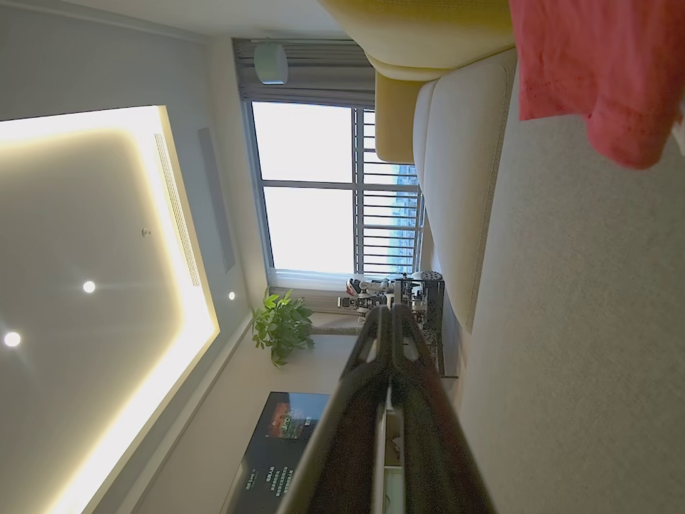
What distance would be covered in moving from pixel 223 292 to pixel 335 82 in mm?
2513

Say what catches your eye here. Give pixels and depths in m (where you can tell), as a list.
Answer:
- potted plant (282, 325): 3.973 m
- tall window (307, 193)

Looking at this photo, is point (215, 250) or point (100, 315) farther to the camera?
point (215, 250)

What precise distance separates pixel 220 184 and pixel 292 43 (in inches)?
62.47

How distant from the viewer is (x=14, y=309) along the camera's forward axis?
2032mm

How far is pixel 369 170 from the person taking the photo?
4105mm

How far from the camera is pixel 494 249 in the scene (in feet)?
1.25

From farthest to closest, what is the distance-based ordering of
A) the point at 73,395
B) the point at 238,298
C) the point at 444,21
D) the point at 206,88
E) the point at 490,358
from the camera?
the point at 238,298, the point at 206,88, the point at 73,395, the point at 444,21, the point at 490,358

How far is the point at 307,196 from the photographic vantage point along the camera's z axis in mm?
4363

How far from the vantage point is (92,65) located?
2.47m

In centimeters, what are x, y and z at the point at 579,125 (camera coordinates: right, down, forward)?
(14.5, -8.2, 20.5)

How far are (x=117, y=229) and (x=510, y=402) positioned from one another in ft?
9.94

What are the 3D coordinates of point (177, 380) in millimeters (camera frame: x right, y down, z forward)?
(-1477, 1111, 3256)

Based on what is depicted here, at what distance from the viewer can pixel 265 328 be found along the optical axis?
4.05 meters

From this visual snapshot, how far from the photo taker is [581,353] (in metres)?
0.19

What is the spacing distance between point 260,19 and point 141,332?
2.50 metres

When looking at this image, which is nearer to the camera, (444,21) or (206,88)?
(444,21)

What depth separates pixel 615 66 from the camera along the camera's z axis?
11.6 cm
